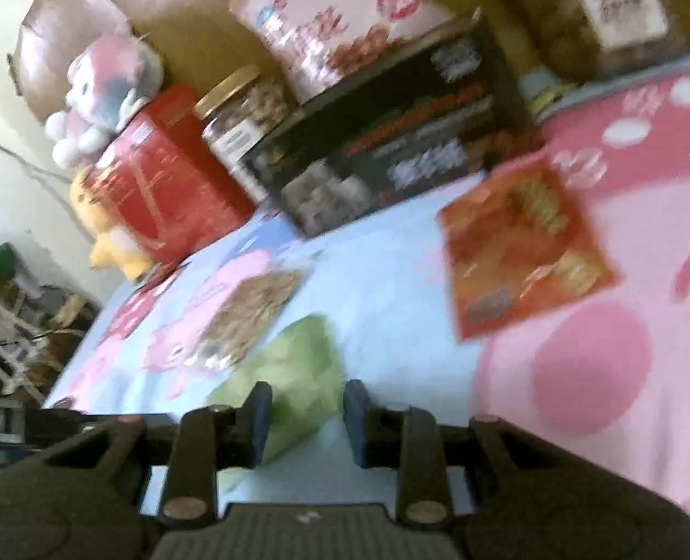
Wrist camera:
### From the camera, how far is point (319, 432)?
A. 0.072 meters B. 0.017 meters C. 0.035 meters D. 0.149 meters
D.

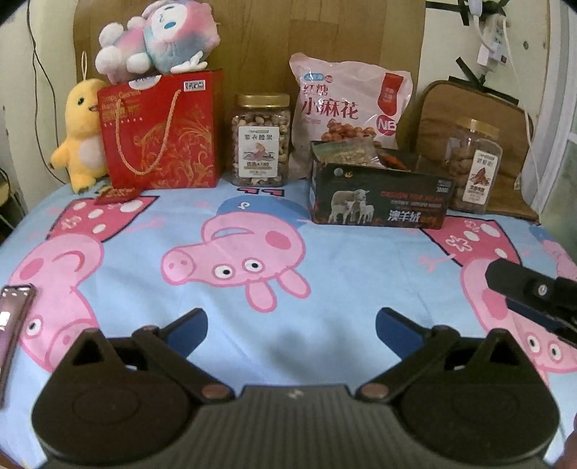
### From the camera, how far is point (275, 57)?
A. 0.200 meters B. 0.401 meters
B.

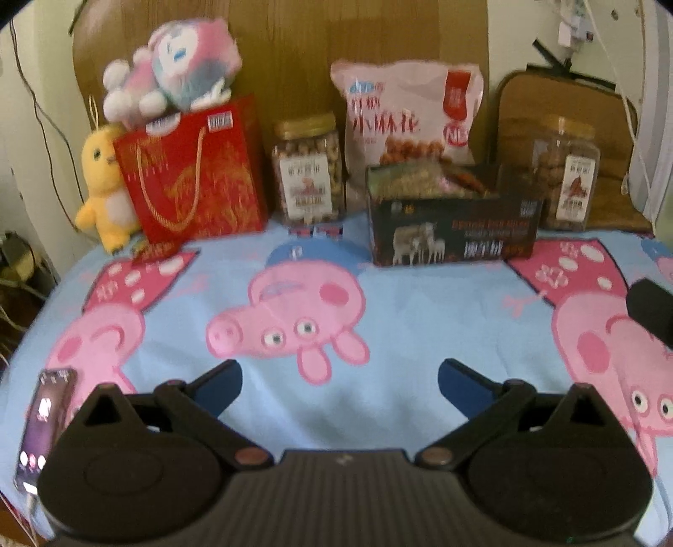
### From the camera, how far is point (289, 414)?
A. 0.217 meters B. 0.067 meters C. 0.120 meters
A.

